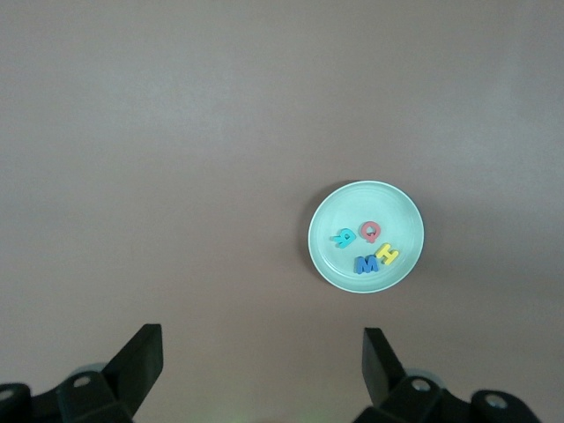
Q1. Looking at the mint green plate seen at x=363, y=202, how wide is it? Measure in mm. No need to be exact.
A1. 197 mm

